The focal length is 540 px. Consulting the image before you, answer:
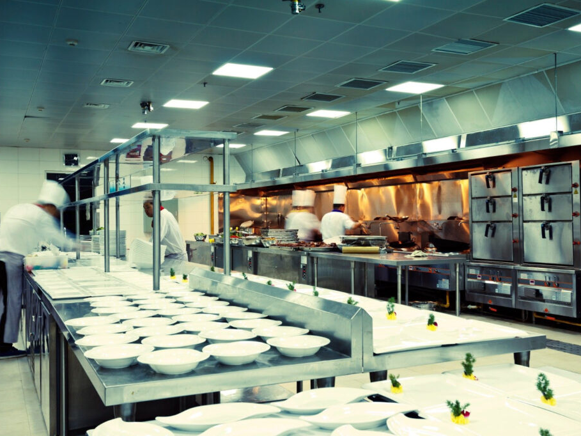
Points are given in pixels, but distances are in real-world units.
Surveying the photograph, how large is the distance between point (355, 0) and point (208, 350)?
3.57m

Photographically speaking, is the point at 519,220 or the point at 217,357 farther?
the point at 519,220

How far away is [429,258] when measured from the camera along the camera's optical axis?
6.12 metres

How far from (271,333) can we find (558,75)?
5982mm

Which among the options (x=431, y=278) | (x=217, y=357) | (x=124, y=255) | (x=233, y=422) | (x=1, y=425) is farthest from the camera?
(x=431, y=278)

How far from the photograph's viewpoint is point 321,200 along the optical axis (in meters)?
11.2

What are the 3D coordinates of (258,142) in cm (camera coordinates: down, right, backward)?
(-174, -73, -1237)

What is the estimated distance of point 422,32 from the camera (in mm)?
5233

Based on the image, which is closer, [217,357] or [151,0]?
[217,357]

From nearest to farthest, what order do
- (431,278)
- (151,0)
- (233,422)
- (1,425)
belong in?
(233,422), (1,425), (151,0), (431,278)

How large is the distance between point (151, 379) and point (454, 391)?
0.93m

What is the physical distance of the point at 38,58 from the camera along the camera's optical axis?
19.6 ft

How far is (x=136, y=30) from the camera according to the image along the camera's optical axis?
5153mm

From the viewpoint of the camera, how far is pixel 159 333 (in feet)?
6.76

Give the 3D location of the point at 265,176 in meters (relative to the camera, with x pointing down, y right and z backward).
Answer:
(-0.98, -0.59, -12.78)

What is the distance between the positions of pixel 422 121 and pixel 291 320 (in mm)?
6887

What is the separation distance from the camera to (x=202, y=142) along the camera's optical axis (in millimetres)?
3320

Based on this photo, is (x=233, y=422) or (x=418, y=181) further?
(x=418, y=181)

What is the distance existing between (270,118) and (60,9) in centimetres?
514

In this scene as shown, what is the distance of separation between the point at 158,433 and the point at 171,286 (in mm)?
2173

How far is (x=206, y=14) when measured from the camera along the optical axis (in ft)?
15.7

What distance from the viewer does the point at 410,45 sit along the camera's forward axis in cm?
561

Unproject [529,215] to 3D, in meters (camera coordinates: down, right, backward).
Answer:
(-0.03, 2.86, -6.36)
